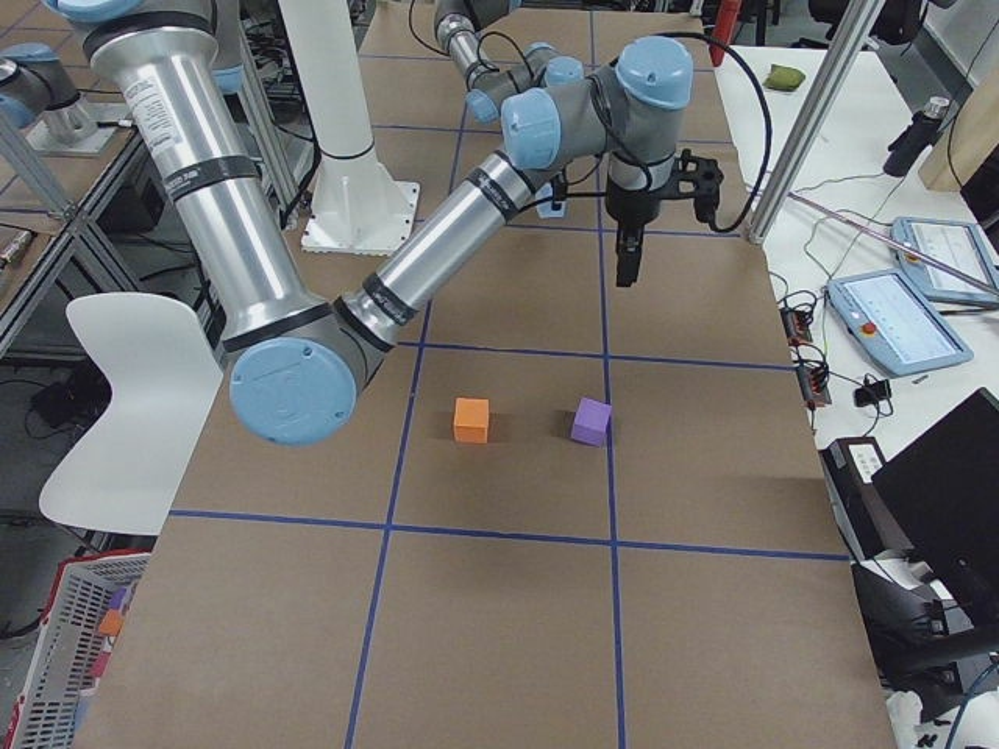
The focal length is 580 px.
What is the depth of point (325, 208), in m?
1.460
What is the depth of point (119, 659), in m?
0.901
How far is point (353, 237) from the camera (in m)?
1.404
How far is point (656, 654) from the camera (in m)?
0.904
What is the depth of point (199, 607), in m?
0.941
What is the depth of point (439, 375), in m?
1.205
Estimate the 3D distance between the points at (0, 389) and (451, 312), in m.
1.839
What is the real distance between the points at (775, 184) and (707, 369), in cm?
46.1
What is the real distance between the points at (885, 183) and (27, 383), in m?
2.934
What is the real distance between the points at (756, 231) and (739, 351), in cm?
35.7
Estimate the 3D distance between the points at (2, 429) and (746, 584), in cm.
232.7
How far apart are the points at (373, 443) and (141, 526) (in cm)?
75.4
